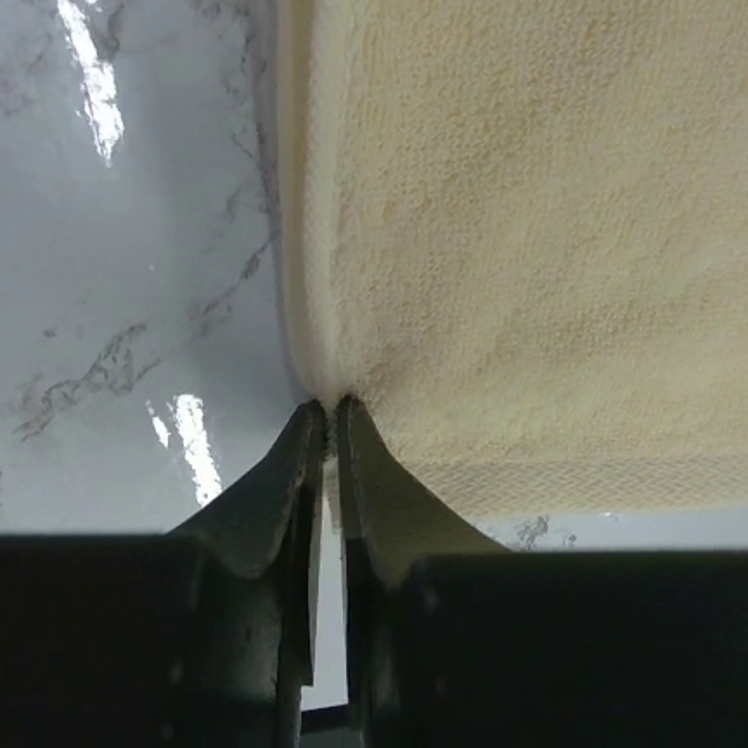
<question>Would the gripper have to move left or right to meet the towel near column 580, row 146? Answer in JSON.</question>
<answer>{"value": "right"}</answer>
<question>How far away along the pointing direction is the towel near column 580, row 146 from the gripper fingertips (centimetres)? Answer in JSON.</question>
<answer>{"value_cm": 2.0}</answer>
